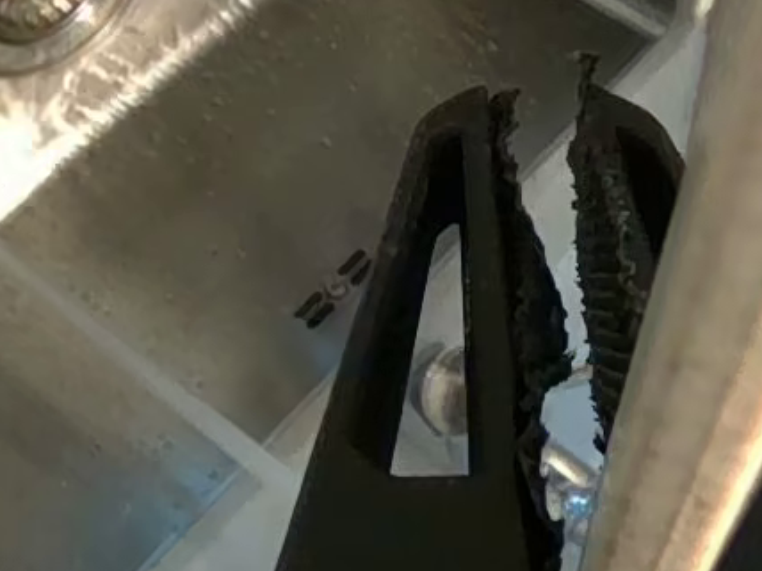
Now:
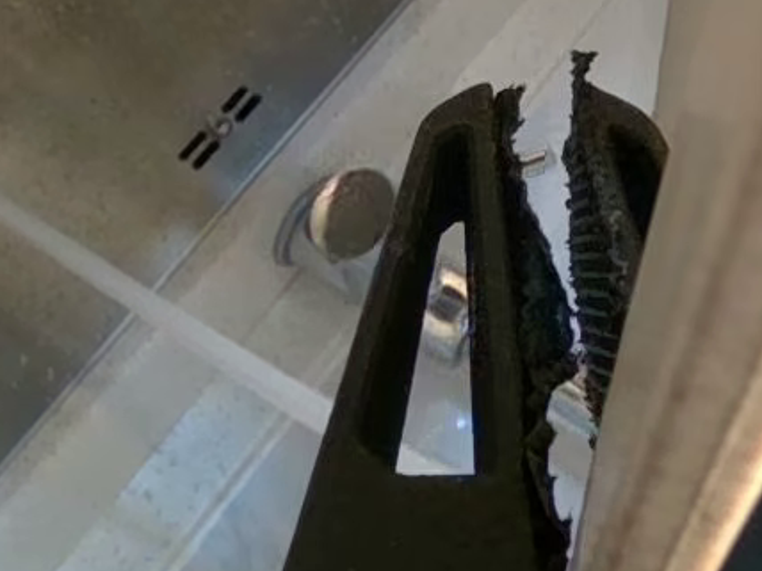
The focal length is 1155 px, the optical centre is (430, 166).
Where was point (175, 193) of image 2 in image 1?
[287, 351]
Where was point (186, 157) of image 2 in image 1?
[300, 316]
